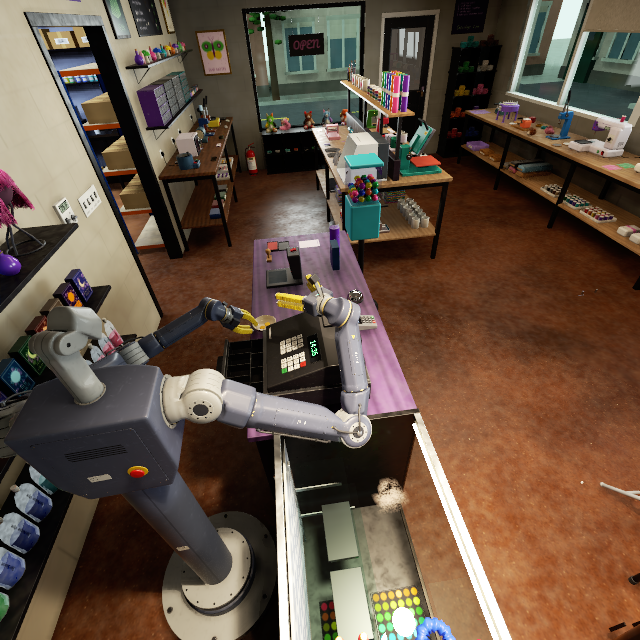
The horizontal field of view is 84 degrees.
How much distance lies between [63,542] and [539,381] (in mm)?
2959

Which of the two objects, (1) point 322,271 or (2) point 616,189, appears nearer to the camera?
(1) point 322,271

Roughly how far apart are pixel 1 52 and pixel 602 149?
480.0 centimetres

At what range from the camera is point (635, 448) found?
2.075m

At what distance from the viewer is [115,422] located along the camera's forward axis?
768 mm

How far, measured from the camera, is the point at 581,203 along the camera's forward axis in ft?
12.586

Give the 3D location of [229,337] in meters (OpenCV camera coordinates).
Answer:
(-0.771, 0.149, 2.998)

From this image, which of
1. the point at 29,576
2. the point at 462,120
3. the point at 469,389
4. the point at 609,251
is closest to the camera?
the point at 29,576

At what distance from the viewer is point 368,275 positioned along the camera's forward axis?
360.9cm

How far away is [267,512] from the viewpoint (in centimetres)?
190.8

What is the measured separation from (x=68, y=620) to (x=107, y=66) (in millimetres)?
3743

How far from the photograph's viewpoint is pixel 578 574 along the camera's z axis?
163.1 cm

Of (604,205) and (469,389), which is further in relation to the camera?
(604,205)

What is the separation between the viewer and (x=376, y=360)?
57.98 inches

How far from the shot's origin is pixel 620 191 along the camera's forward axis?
382.5 cm

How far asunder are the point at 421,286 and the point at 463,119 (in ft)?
14.583

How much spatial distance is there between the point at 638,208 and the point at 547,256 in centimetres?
103.3

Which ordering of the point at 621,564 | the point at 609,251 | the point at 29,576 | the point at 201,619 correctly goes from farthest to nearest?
1. the point at 609,251
2. the point at 621,564
3. the point at 201,619
4. the point at 29,576

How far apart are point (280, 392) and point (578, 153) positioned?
4.311 metres

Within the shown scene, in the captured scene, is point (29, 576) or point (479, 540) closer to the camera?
point (29, 576)

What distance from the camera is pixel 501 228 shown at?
166.61 inches

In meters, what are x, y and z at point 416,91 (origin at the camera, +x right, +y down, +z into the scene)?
(1.638, -3.878, 5.975)

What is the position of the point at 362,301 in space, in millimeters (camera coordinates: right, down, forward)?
(215, -94, 1784)
